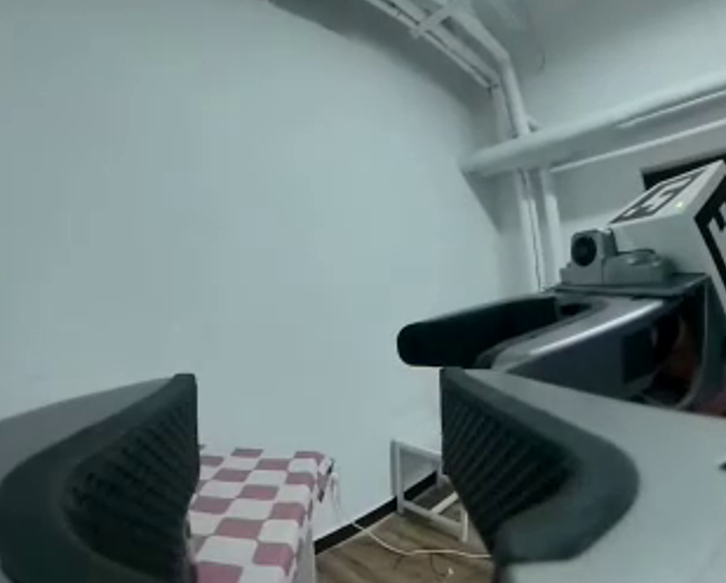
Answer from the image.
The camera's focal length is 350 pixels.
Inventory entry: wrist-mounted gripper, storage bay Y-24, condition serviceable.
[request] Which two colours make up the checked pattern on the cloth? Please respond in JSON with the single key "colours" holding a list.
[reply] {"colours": ["red", "white"]}
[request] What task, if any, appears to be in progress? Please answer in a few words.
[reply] No clear task; the jaws are empty
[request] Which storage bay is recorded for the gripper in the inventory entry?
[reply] The gripper is recorded under storage bay Y-24.
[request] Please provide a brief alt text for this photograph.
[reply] Open gripper jaws facing a plain wall
[request] Which is closest to the camera between the checked table at <261, 513> and the point at <287, 365>? Answer in a sentence.
[reply] The checked table at <261, 513> is the nearer one.
[request] the depth at the point at <186, 85> (centimeters)? Tell me briefly.
[reply] Looks like 108 cm.
